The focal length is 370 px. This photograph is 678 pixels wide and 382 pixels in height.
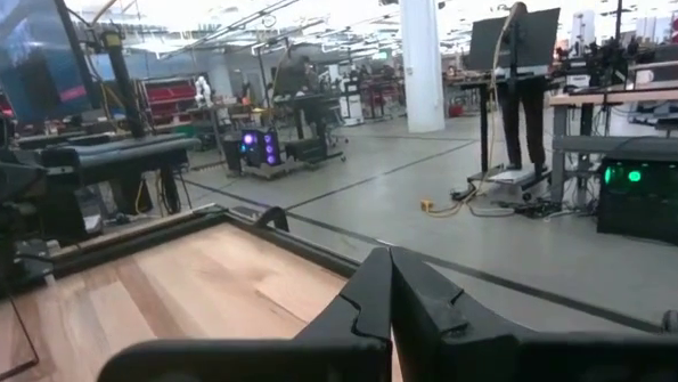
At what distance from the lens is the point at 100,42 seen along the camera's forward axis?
53.39 inches

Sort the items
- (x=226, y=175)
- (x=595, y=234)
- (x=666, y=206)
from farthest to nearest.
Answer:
(x=226, y=175) → (x=595, y=234) → (x=666, y=206)

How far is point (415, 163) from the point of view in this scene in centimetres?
462.2

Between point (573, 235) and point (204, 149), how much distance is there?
5200mm

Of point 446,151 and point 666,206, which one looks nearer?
point 666,206

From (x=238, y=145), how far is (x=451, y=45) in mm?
3434

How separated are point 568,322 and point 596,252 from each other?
75.2 cm

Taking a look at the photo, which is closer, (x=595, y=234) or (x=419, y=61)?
(x=595, y=234)

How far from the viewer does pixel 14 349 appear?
43.9 cm

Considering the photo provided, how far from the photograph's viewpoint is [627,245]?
2.10 metres

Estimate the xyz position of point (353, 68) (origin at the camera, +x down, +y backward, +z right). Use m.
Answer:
(-1.884, -5.745, 0.232)

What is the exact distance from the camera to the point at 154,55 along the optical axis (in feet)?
15.96

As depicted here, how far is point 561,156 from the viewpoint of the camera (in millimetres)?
2696

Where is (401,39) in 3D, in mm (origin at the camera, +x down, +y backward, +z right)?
(-2222, -5423, 922)

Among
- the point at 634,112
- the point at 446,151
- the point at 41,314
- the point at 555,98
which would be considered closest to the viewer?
the point at 41,314

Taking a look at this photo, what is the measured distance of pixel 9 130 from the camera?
504 millimetres

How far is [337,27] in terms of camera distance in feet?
18.36

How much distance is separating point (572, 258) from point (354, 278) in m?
2.39

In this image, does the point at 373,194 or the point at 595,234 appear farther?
the point at 373,194

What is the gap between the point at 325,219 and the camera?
124.73 inches

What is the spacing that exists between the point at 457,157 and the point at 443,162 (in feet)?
0.86

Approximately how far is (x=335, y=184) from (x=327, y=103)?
61.98 inches

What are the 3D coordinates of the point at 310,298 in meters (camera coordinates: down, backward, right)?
(0.134, -0.462, -0.035)
